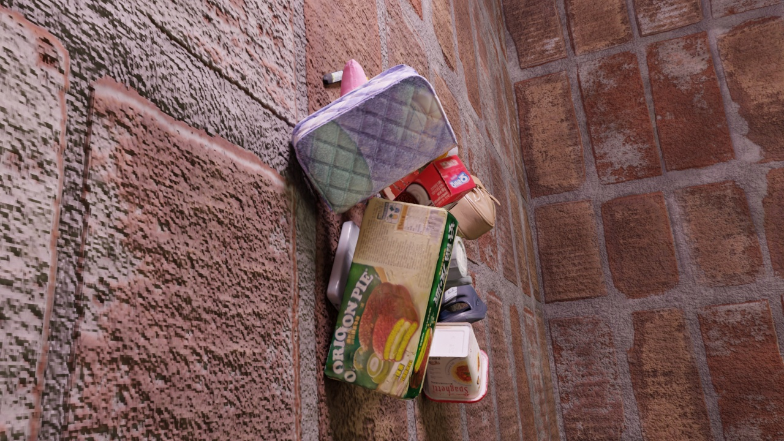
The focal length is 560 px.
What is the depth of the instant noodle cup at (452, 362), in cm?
101.3
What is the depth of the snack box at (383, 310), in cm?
72.3
